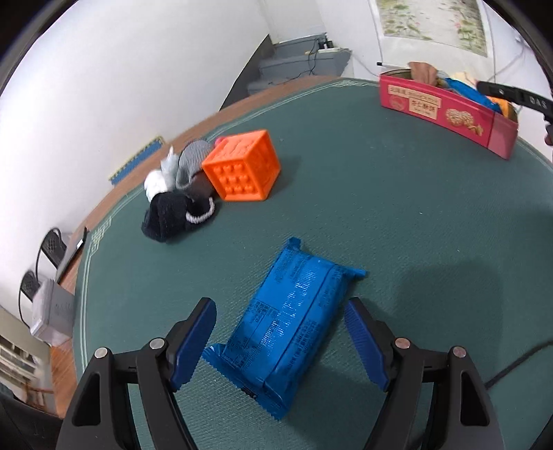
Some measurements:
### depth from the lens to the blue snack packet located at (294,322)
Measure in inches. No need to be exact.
It's about 4 in away.

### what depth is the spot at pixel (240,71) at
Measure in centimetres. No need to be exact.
Estimated at 149 cm.

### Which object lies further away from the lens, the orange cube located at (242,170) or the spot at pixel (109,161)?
The spot at pixel (109,161) is more distant.

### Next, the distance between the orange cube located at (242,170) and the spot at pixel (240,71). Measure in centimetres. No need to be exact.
About 207 cm apart.

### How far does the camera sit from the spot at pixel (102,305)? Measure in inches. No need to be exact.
That's 8 in.

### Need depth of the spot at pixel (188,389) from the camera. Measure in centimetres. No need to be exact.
It's about 12 cm away.

